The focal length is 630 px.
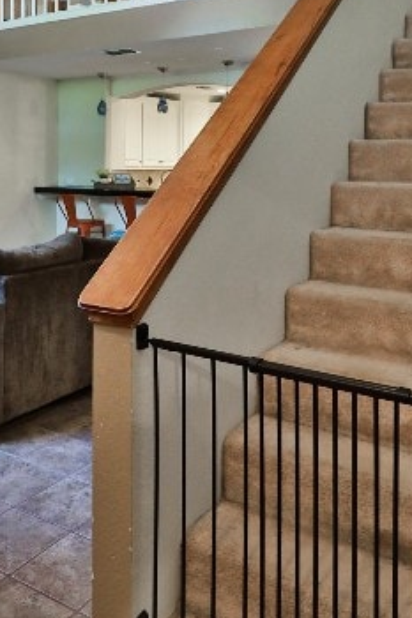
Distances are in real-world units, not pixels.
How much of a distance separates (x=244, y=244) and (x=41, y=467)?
1.62m

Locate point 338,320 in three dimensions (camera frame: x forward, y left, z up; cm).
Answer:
(229, -46, -2)

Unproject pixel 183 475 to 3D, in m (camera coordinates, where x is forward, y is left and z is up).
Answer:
(1.78, 0.06, -0.41)

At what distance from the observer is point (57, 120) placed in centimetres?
771

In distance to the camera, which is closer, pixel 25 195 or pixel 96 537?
pixel 96 537

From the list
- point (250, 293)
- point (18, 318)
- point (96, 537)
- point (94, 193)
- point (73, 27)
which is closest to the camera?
point (96, 537)

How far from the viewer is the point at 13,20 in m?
5.72

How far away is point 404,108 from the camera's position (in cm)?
284

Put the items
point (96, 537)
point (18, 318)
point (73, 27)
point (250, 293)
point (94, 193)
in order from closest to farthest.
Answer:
1. point (96, 537)
2. point (250, 293)
3. point (18, 318)
4. point (73, 27)
5. point (94, 193)

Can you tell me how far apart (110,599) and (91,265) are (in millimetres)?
2205

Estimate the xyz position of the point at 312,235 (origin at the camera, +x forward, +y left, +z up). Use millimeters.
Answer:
(2526, -419, 304)

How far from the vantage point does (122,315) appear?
150cm

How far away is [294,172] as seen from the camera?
2.35 m

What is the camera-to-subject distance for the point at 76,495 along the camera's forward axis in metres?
2.82

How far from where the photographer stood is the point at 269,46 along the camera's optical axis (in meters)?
2.23

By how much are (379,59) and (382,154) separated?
0.61m

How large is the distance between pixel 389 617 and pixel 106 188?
6.45 metres

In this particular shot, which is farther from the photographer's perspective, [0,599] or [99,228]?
[99,228]

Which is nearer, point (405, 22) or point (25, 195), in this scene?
point (405, 22)

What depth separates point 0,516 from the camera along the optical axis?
2.66 metres

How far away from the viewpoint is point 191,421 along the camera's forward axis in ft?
6.04

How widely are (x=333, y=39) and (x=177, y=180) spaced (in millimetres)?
1221

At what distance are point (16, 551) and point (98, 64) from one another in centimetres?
516
